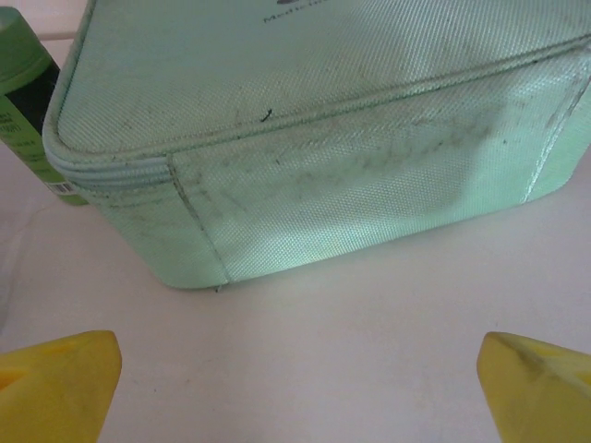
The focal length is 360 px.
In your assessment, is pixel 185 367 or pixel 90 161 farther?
pixel 185 367

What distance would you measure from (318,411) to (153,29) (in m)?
0.199

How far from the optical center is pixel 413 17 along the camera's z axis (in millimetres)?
156

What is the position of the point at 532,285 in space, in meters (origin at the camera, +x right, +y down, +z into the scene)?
(0.111, 0.030, 0.167)

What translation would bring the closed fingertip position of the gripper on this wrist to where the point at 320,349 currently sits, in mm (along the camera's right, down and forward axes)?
(11, 23, 68)

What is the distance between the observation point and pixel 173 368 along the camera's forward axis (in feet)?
0.542

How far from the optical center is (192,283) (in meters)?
0.183

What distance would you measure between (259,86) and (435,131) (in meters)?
0.071

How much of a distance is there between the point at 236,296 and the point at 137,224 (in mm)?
63

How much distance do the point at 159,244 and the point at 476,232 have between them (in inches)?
6.12

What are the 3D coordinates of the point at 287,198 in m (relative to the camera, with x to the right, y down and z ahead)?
(-0.003, -0.009, 0.150)

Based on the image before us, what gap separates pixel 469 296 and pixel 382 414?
67 mm

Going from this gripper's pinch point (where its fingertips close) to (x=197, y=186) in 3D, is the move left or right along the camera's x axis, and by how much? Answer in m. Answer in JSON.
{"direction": "left", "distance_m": 0.037}

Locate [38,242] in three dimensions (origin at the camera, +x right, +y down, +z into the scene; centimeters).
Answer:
(-16.2, 1.3, 22.8)

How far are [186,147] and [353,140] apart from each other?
0.062 meters

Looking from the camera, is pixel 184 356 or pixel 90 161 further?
pixel 184 356

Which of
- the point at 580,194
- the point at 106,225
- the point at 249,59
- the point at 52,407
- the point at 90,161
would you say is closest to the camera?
the point at 52,407

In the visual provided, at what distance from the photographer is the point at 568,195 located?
0.193 meters

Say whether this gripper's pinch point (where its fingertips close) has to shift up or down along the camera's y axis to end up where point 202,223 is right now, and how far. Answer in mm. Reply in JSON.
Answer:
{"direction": "up", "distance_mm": 33}

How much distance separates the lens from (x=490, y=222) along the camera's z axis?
0.188 m

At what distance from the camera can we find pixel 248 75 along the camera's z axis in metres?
0.148

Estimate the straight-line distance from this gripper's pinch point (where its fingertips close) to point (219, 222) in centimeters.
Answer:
7.4

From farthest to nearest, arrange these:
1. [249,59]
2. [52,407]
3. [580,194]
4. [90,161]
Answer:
[580,194], [249,59], [90,161], [52,407]

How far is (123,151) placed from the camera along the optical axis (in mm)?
132

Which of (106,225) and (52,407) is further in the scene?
(106,225)

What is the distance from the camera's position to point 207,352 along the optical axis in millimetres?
168

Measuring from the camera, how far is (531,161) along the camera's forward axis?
16.8 centimetres
